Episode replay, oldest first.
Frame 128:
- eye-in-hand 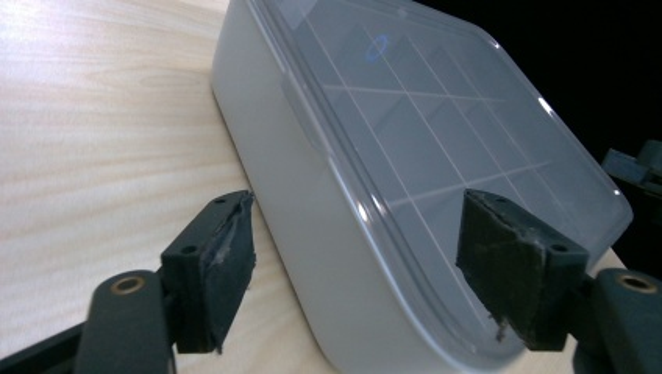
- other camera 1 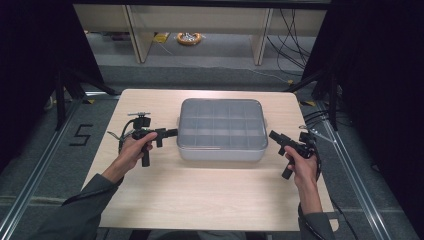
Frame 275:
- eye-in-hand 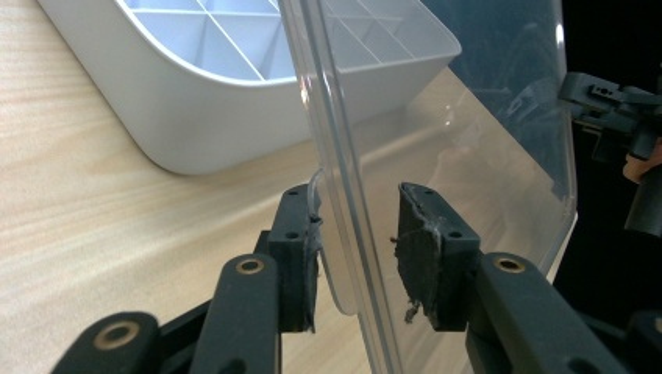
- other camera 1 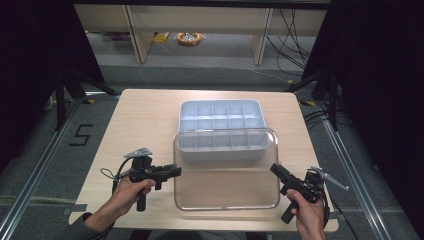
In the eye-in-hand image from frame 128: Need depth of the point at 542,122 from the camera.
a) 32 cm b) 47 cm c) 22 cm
a
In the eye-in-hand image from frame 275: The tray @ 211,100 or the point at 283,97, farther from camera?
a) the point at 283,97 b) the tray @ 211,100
a
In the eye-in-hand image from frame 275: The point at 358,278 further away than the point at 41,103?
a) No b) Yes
a
